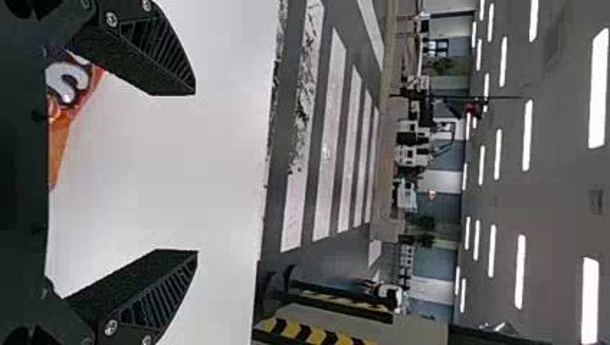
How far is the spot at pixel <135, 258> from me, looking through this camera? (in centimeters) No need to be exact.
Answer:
33cm
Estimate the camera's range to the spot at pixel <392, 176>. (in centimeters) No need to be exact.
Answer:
775cm
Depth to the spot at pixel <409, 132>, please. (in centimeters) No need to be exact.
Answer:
882cm
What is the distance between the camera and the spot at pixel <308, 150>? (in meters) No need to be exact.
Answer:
2.85m
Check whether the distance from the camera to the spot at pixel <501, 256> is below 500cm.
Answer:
no
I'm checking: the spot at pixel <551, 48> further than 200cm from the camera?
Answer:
yes
